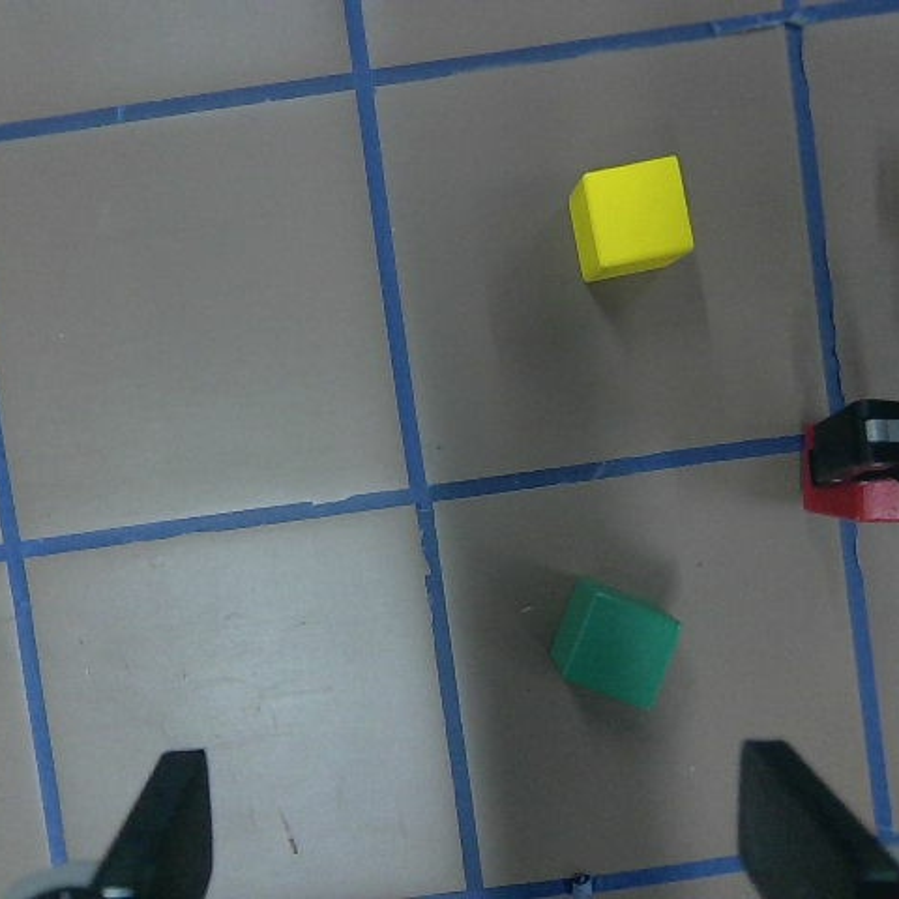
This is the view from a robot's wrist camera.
(1) gripper pushed 10 cm where it points... still short of the green cube at pixel x=613, y=645? (yes/no)
Solution: Yes.
(2) What is the projected distance from the fingertips to the red block at pixel x=875, y=501 along the approach direction?
Solution: It's 28.1 cm.
(3) Need the left-right offset of the red block at pixel x=875, y=501 wrt the fingertips.
Solution: Looks like 22.5 cm right.
(4) Tell me how much farther the gripper must advance to line up with the yellow cube at pixel x=630, y=216.
Solution: The yellow cube at pixel x=630, y=216 is 30.0 cm ahead.
(5) What left-right and up-down translation of the end effector aligns it with the yellow cube at pixel x=630, y=216, leaving depth alone?
Solution: 10.2 cm right and 14.5 cm up, then it's aligned.
